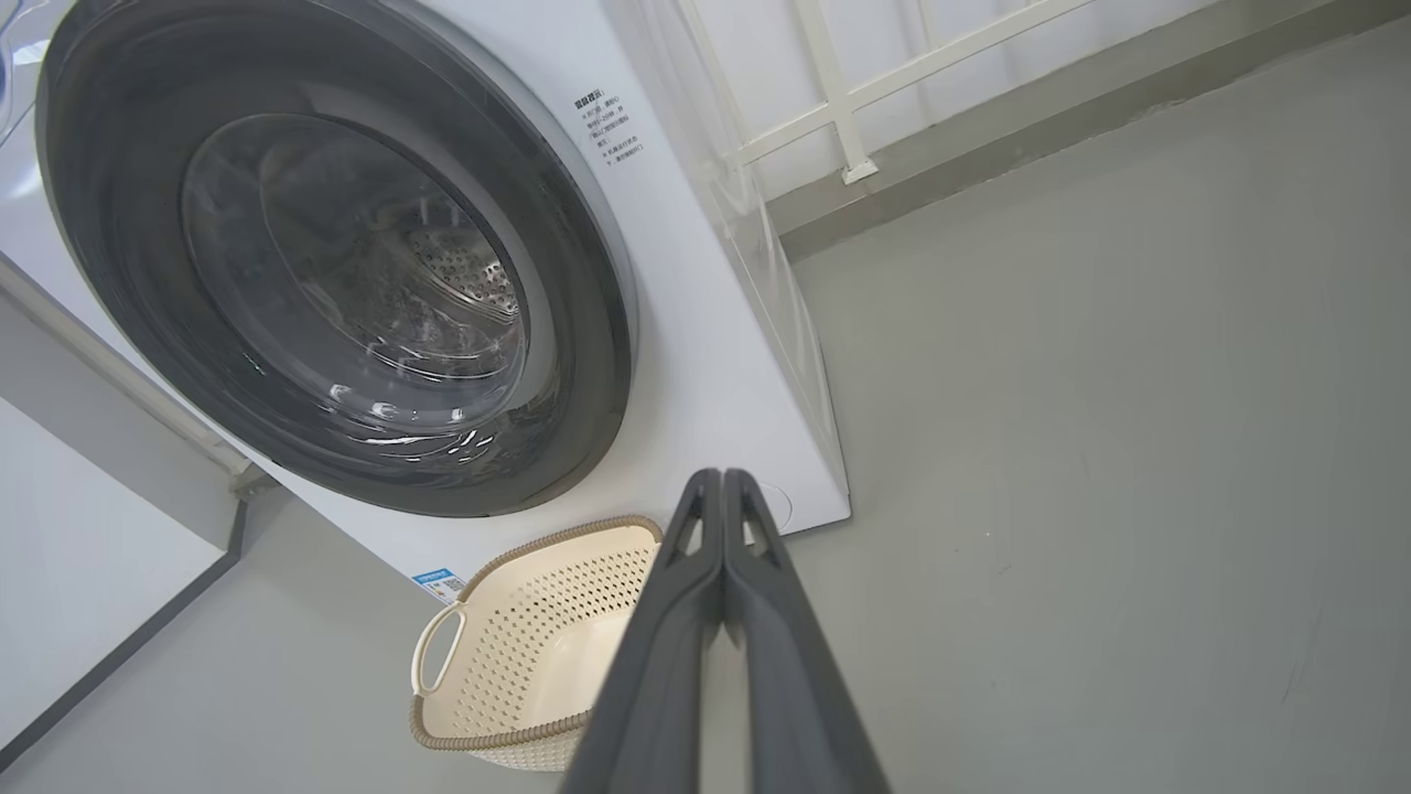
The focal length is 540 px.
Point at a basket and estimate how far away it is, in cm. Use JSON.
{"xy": [546, 602], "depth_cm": 65.7}
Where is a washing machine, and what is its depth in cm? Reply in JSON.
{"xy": [389, 213], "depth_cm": 43.7}
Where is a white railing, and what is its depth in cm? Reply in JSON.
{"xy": [844, 100], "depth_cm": 107.5}
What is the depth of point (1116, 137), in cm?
95.9
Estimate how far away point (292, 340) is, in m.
0.513
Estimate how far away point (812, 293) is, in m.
1.037
